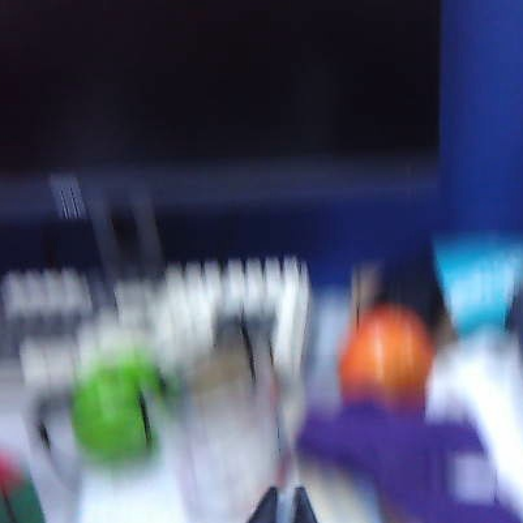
Must the end effector translate rightward to align with the purple strap located at 416,463?
yes
how far away is the purple strap located at 416,463 from the camera in this shot
I need it in inches. Number only.
13.7
